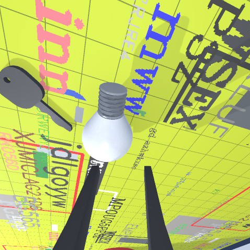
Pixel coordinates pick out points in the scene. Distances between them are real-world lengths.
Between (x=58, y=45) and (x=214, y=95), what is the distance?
0.11 meters

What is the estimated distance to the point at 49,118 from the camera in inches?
4.68

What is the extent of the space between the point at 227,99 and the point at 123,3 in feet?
0.32

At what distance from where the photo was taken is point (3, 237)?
298 mm

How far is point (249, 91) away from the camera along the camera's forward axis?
99mm

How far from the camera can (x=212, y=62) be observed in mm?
88

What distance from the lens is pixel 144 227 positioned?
0.27 meters

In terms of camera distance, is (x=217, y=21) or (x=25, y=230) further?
(x=25, y=230)

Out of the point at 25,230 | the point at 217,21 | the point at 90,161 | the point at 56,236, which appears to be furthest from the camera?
the point at 56,236

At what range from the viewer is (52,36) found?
0.275ft

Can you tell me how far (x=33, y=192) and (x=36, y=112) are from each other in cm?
13.2

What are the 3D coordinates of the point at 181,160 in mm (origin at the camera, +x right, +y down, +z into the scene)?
(62, 39, 148)

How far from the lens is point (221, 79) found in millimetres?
95

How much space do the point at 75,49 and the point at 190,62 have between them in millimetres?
73

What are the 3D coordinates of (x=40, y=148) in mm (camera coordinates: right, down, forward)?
(-81, 22, 140)

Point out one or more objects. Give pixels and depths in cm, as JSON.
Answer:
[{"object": "bulb", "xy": [108, 125], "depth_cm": 8.6}, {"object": "key", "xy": [25, 92], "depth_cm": 10.2}]

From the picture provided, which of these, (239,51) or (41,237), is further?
(41,237)

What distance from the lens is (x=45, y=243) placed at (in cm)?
32.1
